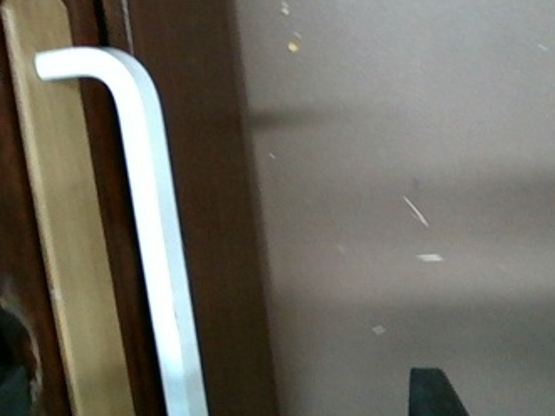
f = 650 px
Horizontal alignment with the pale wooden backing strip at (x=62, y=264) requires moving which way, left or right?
It's left for the pale wooden backing strip at (x=62, y=264).
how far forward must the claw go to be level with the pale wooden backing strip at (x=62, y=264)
Around 0.9 in forward.
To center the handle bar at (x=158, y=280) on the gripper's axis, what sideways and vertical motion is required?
Move the gripper 0.7 in left and 0.8 in up.
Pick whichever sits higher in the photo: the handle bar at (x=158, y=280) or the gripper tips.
The handle bar at (x=158, y=280) is higher in the photo.
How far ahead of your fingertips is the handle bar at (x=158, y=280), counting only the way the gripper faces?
Looks like 0.8 in.
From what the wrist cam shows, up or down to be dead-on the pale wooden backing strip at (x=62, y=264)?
Camera frame says up.
